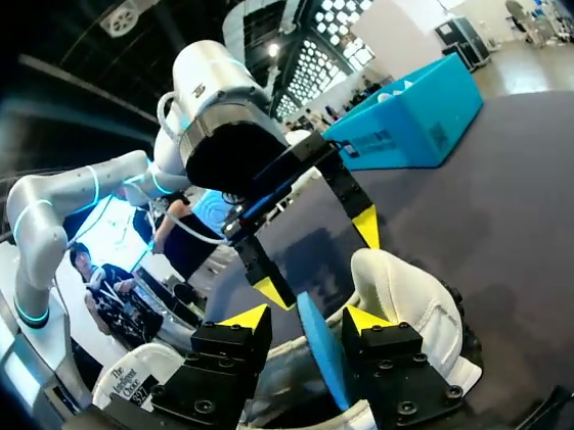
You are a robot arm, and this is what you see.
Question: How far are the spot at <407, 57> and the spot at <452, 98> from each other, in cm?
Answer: Approximately 562.0 centimeters.

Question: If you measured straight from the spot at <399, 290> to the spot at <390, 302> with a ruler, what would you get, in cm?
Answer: Approximately 0.8 centimeters.

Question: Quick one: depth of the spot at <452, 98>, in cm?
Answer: Approximately 28.0 centimeters.

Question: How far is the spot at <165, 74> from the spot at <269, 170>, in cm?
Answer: Approximately 640.0 centimeters.

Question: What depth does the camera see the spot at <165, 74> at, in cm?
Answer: Approximately 415.8 centimeters.

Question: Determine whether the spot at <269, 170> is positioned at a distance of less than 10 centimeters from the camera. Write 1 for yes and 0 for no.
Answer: 0

